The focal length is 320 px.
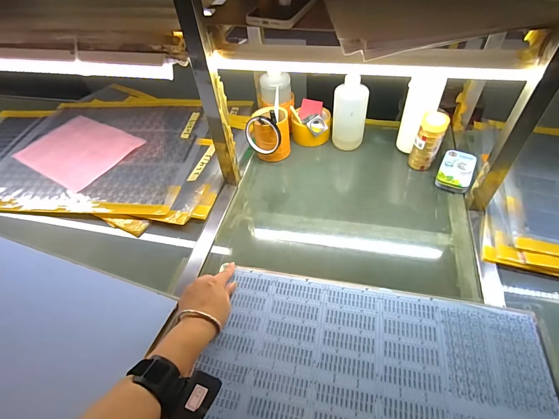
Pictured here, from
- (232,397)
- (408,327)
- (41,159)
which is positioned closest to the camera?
(232,397)

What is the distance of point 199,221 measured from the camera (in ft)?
2.156

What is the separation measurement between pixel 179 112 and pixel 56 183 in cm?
35.6

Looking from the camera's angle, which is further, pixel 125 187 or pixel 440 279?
pixel 125 187

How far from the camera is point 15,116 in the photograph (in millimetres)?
936

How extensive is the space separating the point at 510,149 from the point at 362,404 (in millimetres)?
449

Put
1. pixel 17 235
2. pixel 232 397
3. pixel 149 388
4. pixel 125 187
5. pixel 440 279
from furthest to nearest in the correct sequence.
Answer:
pixel 17 235
pixel 125 187
pixel 440 279
pixel 232 397
pixel 149 388

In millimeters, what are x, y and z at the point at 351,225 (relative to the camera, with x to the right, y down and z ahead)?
(141, 32, 620)

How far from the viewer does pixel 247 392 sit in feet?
1.428

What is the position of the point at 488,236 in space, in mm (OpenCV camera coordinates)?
(379, 49, 574)

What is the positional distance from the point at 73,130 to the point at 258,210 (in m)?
0.592

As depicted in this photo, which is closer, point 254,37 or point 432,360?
point 432,360

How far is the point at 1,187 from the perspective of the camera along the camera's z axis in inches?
28.98

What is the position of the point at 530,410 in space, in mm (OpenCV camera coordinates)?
(315, 253, 398)

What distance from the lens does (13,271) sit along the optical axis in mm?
684

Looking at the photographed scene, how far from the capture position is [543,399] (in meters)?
0.400

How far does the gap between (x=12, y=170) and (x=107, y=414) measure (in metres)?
0.736

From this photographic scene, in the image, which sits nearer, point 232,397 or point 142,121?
point 232,397

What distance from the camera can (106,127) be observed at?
0.857 m

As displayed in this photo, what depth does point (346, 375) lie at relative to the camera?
44.3 centimetres

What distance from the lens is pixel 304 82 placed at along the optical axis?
763mm

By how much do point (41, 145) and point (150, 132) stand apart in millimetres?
286

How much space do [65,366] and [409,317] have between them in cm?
78.8
